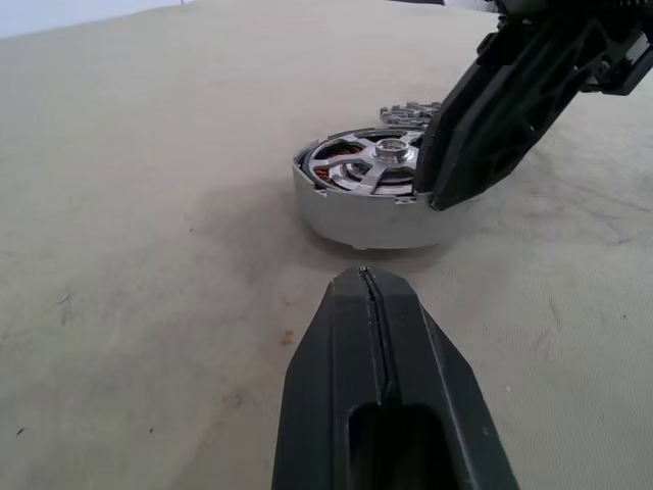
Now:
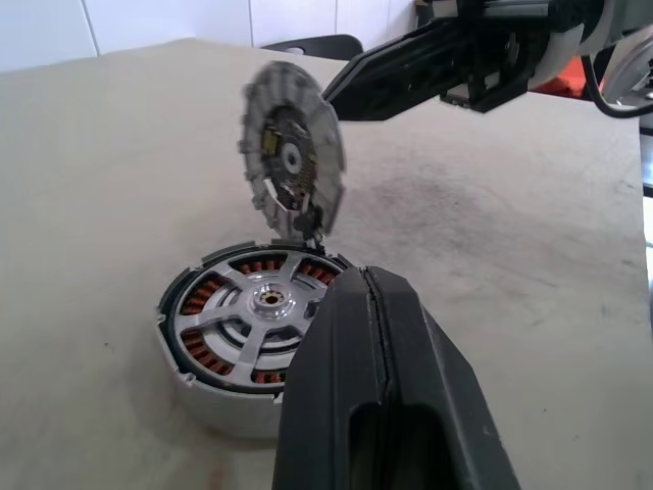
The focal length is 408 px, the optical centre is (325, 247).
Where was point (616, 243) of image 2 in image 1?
out of view
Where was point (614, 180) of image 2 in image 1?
out of view
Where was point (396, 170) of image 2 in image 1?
hidden
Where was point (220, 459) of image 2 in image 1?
hidden
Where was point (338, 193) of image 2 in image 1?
moved
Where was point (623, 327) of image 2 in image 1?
out of view
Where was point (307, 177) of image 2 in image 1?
moved
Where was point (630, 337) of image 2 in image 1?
out of view
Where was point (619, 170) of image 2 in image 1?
out of view
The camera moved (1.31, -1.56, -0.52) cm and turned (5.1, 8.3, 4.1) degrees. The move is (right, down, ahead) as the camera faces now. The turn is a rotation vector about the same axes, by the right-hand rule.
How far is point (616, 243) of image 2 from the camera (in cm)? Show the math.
Match in image 1: out of view, so can't triangulate
Depth ~ 26.4 cm
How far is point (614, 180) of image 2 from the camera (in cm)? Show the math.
Match in image 1: out of view, so can't triangulate
Depth ~ 34.8 cm
